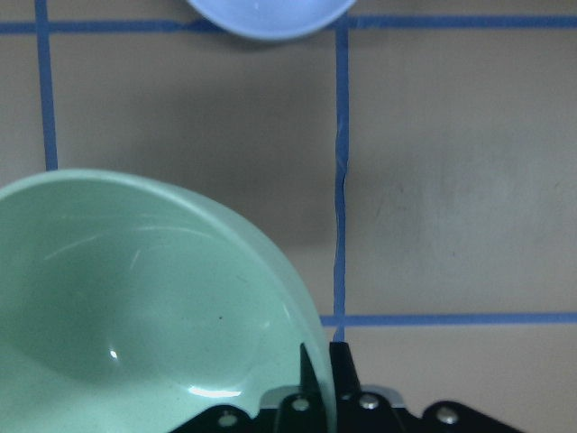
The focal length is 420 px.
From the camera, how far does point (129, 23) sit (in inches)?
13.26

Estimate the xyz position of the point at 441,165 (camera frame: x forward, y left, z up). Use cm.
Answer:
(35.0, -12.6, 4.4)

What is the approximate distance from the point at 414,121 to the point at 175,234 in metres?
0.236

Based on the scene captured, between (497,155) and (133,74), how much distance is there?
1.008 feet

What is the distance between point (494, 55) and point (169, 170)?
0.928 feet

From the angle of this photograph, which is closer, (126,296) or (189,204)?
(189,204)

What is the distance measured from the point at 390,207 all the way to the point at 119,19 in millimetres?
269

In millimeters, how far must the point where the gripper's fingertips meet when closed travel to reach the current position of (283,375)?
30

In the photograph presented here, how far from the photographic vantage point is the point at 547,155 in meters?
0.350

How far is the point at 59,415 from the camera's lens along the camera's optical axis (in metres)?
0.184

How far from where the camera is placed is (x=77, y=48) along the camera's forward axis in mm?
339

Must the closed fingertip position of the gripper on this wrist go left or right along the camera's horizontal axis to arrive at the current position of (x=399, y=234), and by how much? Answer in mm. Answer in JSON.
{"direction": "right", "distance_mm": 80}

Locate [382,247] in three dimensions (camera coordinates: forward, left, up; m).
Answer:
(0.356, -0.078, -0.025)

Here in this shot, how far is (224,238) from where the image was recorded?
0.614ft

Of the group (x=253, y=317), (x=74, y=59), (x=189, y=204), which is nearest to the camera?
(x=189, y=204)

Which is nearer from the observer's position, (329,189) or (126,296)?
(126,296)

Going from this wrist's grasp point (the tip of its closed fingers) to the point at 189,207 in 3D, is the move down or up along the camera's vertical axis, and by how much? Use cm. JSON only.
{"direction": "up", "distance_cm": 6.2}

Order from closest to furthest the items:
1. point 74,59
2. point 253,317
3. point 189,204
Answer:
point 189,204, point 253,317, point 74,59

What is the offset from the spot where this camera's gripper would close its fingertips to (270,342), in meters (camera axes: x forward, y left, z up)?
(0.030, 0.022, 0.001)

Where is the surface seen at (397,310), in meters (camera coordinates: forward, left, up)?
(0.362, -0.092, -0.080)

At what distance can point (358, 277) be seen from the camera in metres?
0.359

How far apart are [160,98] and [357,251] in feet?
0.677

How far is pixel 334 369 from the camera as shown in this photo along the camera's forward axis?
136mm

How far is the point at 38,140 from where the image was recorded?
0.345 metres

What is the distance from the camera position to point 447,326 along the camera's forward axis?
364 mm

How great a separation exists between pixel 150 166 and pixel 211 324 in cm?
19.0
